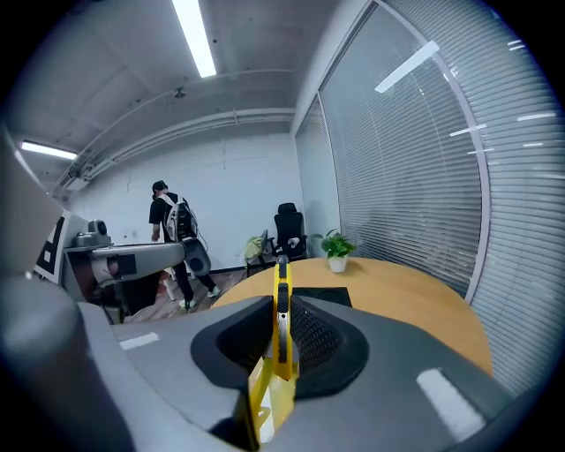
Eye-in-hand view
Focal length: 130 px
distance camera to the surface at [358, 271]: 0.62 m
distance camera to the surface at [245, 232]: 2.47 m
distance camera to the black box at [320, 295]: 0.38 m
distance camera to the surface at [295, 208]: 2.35 m
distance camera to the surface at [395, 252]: 0.66 m
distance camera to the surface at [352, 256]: 1.11 m
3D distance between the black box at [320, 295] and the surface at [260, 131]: 2.89 m
